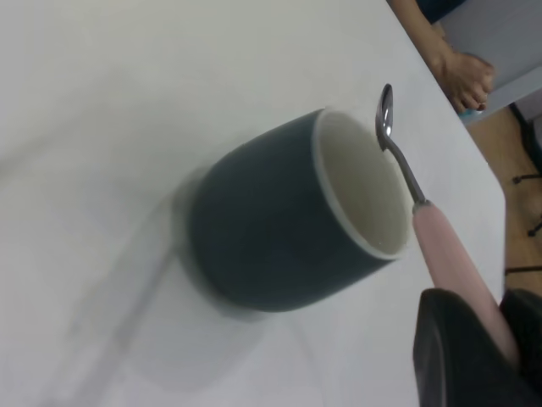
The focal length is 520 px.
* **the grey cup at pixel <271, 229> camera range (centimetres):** 23
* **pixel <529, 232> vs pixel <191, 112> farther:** pixel <529, 232>
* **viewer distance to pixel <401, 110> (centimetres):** 59
